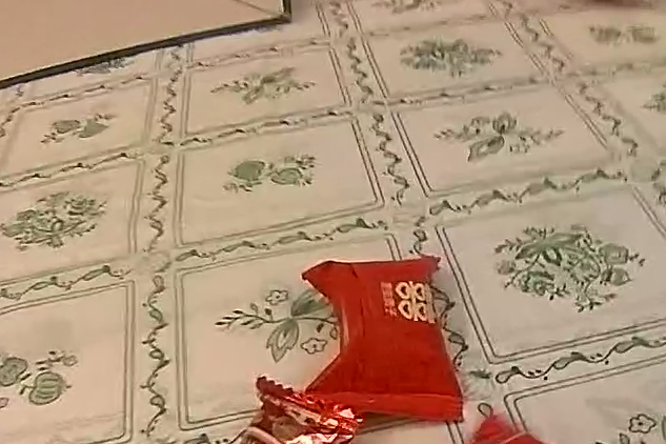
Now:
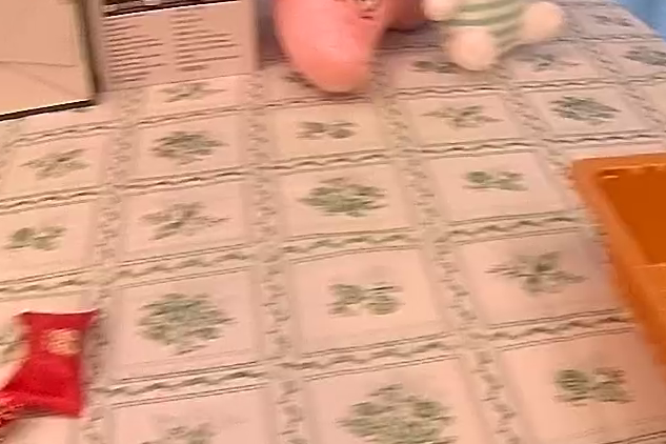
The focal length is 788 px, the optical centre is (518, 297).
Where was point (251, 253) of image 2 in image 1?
[621, 170]
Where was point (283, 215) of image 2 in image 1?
[636, 124]
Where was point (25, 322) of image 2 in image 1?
[320, 281]
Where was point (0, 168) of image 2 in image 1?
[176, 98]
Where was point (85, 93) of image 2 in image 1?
[277, 6]
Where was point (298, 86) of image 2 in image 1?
out of view
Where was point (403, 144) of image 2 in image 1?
out of view
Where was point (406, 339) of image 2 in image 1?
out of view
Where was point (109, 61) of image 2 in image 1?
out of view
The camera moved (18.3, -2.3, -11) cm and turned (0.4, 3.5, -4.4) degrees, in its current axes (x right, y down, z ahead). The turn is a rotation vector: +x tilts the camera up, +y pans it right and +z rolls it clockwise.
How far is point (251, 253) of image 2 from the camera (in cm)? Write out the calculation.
Match in image 1: (621, 170)
Lens distortion: too large to triangulate
Estimated depth ≈ 44.1 cm
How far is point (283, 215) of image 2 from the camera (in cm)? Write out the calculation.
Match in image 1: (636, 124)
Lens distortion: too large to triangulate
Estimated depth ≈ 46.9 cm
